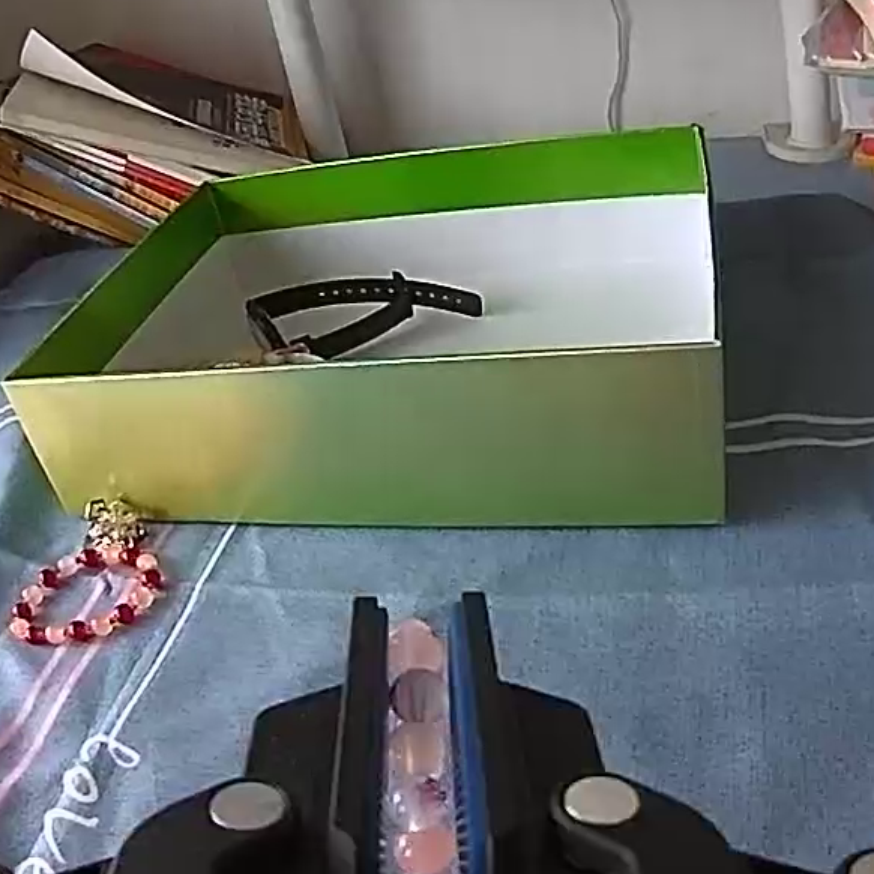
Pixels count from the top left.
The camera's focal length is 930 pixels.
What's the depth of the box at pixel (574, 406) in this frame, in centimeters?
28.9

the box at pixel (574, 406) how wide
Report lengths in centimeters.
30.1

